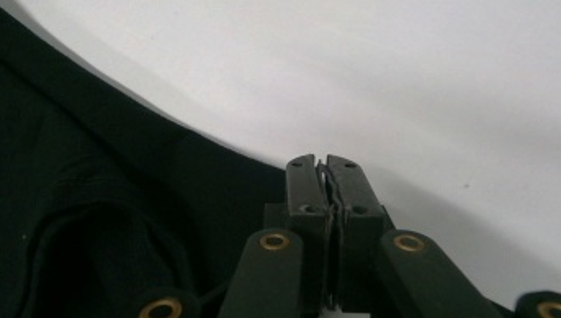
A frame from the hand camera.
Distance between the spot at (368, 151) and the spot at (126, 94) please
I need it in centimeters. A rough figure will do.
The distance separating the spot at (368, 151) and the spot at (126, 94) is roughly 14 cm.
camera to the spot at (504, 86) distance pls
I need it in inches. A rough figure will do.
Looking through the camera, the spot at (504, 86) is about 6 in away.
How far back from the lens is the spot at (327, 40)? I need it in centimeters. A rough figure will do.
Looking through the camera, the spot at (327, 40) is about 18 cm away.
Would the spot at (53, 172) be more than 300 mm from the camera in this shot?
no
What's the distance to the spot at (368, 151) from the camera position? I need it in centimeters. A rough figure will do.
Along the camera's viewing axis, the spot at (368, 151) is 15 cm out.
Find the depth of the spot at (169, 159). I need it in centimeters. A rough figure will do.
The camera sees the spot at (169, 159) at a depth of 16 cm.
